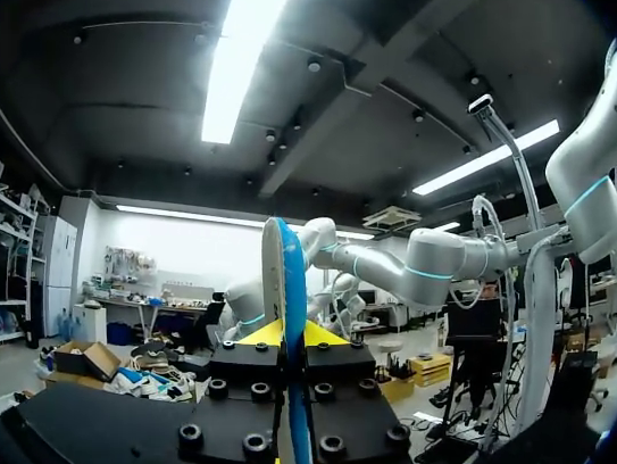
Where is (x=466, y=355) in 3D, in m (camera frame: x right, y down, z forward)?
(1.009, 0.767, 1.124)

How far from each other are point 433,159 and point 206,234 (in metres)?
4.66

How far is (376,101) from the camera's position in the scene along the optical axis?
2750 mm

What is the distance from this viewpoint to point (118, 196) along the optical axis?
3617mm

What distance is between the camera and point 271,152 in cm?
383.0

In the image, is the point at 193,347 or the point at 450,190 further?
the point at 450,190

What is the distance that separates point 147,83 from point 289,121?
2.06 metres

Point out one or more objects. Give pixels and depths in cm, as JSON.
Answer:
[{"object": "insole", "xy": [290, 297], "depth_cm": 10.2}]

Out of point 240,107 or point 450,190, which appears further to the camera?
point 450,190

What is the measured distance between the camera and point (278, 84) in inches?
97.00

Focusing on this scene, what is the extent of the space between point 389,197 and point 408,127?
2.29 m

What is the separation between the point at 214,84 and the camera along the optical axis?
1.39m

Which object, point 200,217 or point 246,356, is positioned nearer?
point 246,356

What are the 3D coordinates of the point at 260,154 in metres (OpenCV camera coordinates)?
(-0.799, -1.327, 3.877)

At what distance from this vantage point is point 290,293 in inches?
4.01

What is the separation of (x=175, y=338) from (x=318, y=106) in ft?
12.99

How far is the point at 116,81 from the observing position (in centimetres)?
186.8

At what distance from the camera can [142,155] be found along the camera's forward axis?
3539mm
